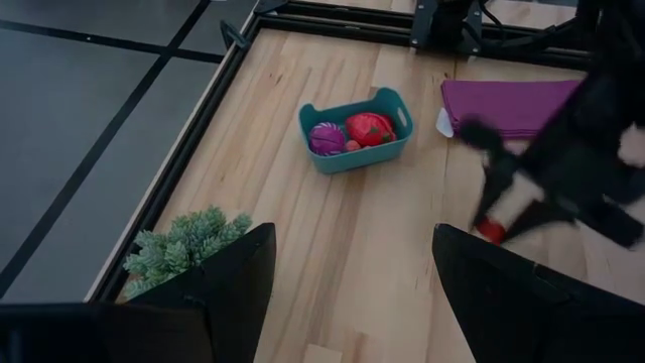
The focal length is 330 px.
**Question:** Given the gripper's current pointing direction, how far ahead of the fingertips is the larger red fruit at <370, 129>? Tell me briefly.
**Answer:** 37.4 cm along the approach axis.

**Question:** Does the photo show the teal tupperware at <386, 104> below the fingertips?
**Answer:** No.

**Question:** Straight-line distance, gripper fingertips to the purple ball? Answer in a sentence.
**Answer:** The gap is 36.6 cm.

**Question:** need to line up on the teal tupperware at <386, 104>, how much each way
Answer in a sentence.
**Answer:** Adjust 8.2 cm right and 0.1 cm up.

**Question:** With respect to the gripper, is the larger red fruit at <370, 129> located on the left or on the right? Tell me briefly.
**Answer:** Easy: right.

